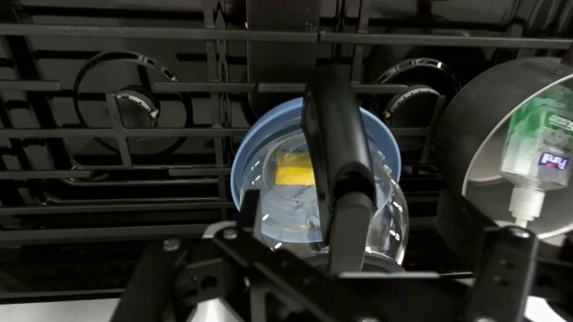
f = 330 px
The spot at pixel <502, 72> is how far from the bowl at pixel <276, 116>? Give it in millimetres. Just the number.
Answer:
226
The spot at pixel <48, 57> is how far from the spot at pixel <534, 129>? Give it in millimetres. Just the number.
Answer:
508
The spot at pixel <540, 222> is how far from the spot at pixel <235, 171>? Give it in millimetres. Just the number.
Answer:
340
The spot at pixel <331, 305> is how far from the spot at pixel <46, 202>? Give it in millimetres. Just the number.
Answer:
463
What depth would a depth sensor at the camera report for the spot at pixel <331, 305>? Give it in millimetres. Just the number.
Answer:
74
Which object has the greater depth, the bowl at pixel <276, 116> or the spot at pixel <46, 202>?
Answer:
spot at pixel <46, 202>
Depth reading at the spot at pixel <502, 72>? Give it in millimetres. Just the number.
Answer:
322
